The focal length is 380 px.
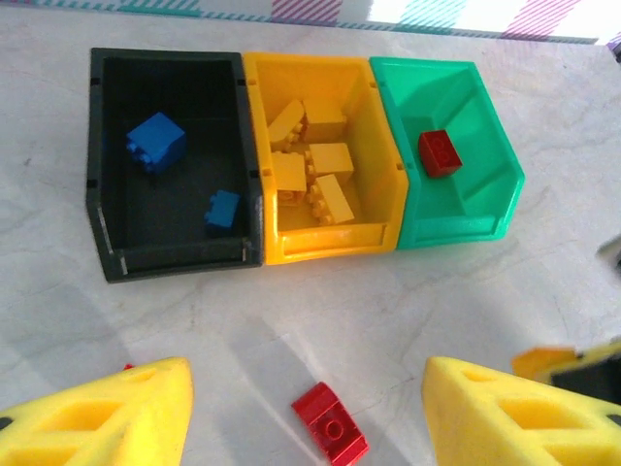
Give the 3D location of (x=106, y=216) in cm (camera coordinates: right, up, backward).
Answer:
(-14.0, 1.3, -26.7)

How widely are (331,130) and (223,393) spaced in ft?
0.875

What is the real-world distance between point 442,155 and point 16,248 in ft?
1.343

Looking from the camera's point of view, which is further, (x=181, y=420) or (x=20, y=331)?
(x=20, y=331)

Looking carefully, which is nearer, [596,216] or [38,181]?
[38,181]

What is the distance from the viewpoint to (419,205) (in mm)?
402

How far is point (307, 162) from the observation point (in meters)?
0.365

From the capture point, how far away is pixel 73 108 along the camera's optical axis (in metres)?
0.363

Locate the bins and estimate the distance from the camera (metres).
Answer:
(331, 238), 0.323 metres

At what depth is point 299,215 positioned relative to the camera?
1.207 feet

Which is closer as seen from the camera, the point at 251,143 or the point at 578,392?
the point at 578,392

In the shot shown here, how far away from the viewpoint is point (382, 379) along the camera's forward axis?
0.329 m

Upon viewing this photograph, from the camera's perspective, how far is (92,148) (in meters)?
0.269

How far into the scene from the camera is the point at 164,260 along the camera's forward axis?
0.958 ft

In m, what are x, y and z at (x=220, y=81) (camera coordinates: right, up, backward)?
(-0.076, 0.139, -0.343)

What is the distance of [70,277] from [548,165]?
21.11 inches

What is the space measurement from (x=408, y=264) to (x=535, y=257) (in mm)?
155

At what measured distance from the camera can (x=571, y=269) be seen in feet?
1.371
